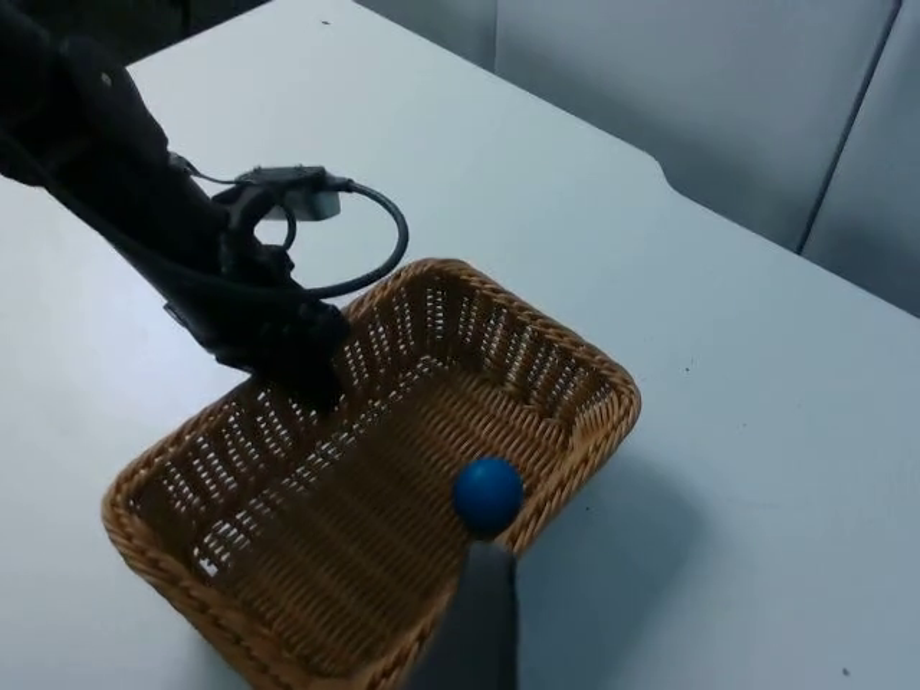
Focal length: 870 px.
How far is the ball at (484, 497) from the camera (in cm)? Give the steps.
Actual span ≈ 4.8 cm
Endpoints: (461, 521), (515, 467)
Span in pixels = √((515 − 461)² + (521 − 467)²) = 76 px
Distance from the camera = focal length × actual span ÷ span in pixels = 870 × 4.8 ÷ 76 = 54.9 cm
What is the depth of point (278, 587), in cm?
52.7
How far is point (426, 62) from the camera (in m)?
0.929
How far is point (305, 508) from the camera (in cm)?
56.2
